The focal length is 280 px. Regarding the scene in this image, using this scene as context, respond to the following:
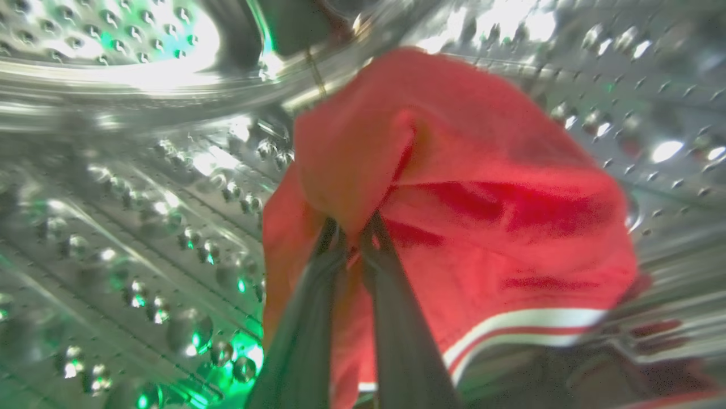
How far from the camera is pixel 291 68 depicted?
276mm

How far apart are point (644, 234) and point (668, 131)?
10.3 centimetres

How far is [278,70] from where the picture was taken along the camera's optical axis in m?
0.276

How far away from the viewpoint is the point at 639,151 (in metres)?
0.255

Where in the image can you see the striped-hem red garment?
(453, 187)

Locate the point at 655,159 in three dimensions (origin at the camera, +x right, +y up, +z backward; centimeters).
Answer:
(27.4, 3.5, -24.8)

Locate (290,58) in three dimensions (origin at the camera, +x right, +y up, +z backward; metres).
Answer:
(-0.069, 0.136, -0.271)

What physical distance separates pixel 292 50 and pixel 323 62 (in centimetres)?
3.0

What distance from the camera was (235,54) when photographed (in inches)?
10.12

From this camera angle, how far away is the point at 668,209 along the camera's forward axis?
0.819 feet

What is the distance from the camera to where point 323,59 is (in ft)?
0.900

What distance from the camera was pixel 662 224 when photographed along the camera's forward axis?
0.257 metres

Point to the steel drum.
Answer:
(114,199)

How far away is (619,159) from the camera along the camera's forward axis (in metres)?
0.265
